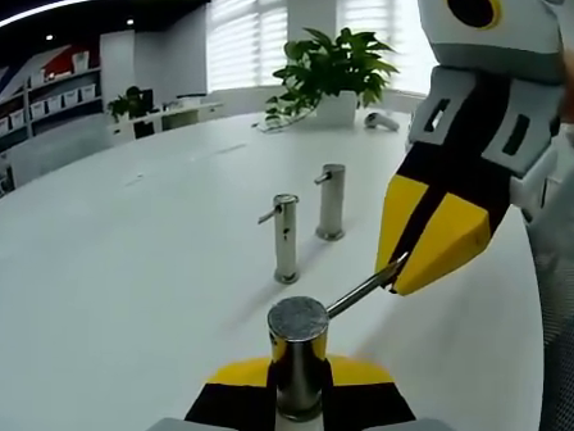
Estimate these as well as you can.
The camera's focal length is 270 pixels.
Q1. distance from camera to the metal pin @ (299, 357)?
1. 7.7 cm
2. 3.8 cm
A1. 1

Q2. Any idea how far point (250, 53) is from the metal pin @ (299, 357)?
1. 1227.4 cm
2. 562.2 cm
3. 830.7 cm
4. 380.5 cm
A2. 4

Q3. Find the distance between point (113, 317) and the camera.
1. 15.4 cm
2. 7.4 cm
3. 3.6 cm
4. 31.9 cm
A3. 1

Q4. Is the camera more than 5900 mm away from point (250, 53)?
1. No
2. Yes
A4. 1

